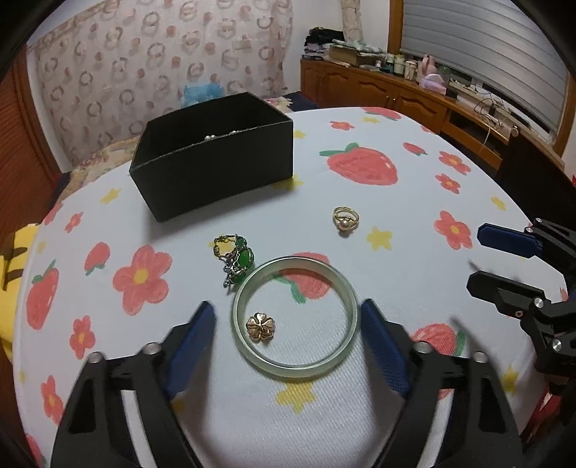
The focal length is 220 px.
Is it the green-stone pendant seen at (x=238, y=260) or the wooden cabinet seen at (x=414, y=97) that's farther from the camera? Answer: the wooden cabinet
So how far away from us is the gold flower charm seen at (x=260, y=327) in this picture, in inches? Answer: 4.4 in
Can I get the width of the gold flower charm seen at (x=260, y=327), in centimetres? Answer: 1.6 cm
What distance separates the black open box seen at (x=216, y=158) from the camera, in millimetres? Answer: 147 mm
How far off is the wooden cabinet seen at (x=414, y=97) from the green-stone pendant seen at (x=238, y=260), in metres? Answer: 1.404 m
